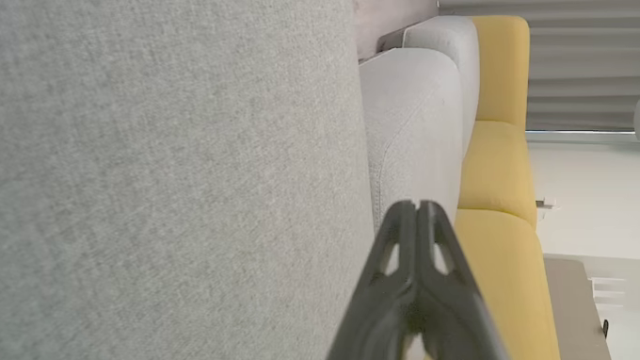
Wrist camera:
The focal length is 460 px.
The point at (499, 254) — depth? 137.5 centimeters
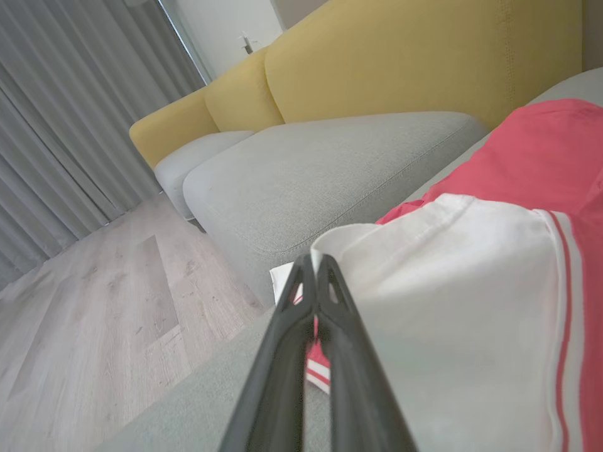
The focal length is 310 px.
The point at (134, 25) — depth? 287.1 centimeters
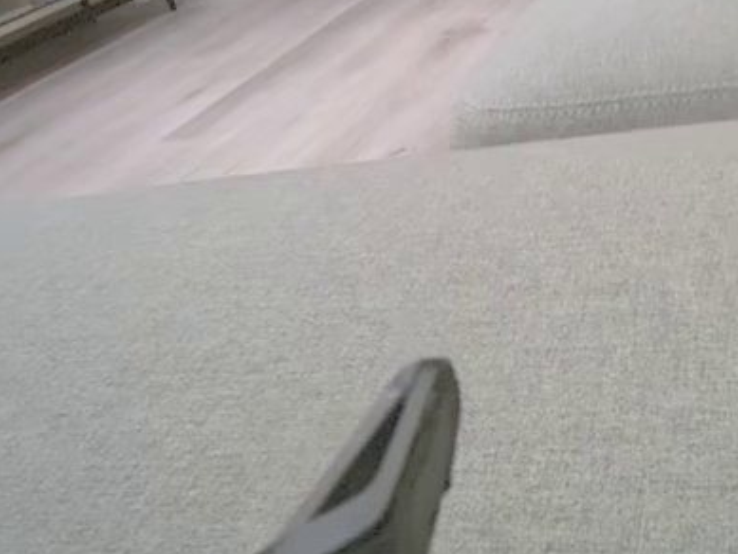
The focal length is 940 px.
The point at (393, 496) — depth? 8.7 centimeters
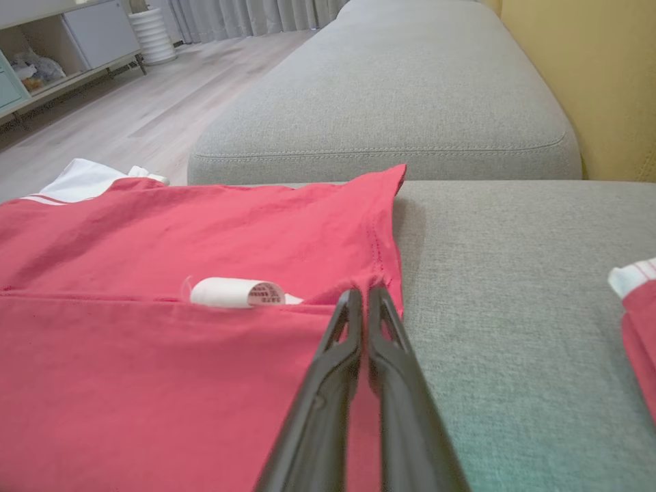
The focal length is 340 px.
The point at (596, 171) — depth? 38.8 centimeters
